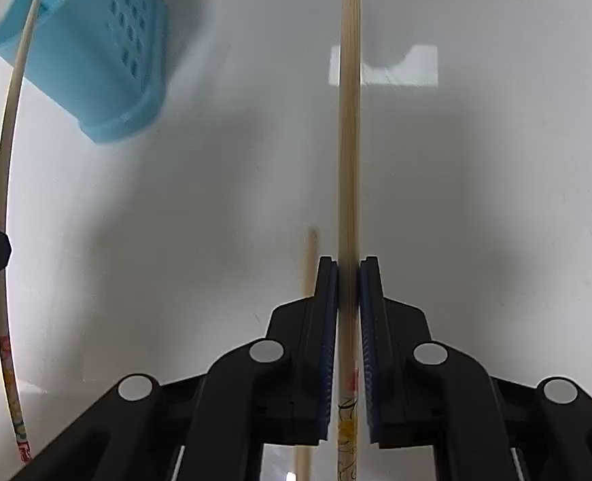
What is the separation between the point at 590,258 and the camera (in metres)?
0.200

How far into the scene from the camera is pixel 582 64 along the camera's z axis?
0.229 metres

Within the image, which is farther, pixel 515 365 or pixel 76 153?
pixel 76 153

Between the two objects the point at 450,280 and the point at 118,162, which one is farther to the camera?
the point at 118,162

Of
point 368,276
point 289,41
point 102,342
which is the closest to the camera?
point 368,276

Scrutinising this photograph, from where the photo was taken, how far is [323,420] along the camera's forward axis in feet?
0.243

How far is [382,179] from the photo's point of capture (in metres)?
0.245

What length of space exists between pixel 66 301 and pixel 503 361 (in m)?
0.293

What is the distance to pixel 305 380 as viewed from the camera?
3.21 inches

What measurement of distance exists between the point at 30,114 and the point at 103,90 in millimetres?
171

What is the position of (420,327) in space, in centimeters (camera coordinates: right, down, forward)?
(2.8, 2.1, 9.3)

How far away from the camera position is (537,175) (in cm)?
22.1

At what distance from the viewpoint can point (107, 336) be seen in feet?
0.865

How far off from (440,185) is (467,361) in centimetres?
17.6

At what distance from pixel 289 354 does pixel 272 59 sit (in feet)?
0.855

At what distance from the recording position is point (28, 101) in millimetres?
360

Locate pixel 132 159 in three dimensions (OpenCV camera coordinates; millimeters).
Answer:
(-125, -57, 297)

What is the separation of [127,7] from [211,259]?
0.646 feet

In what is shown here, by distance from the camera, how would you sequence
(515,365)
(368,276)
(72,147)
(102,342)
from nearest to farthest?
1. (368,276)
2. (515,365)
3. (102,342)
4. (72,147)

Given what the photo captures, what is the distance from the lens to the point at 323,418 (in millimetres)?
74

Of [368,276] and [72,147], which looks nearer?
[368,276]

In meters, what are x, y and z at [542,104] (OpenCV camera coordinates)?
(0.162, -0.086, 0.231)
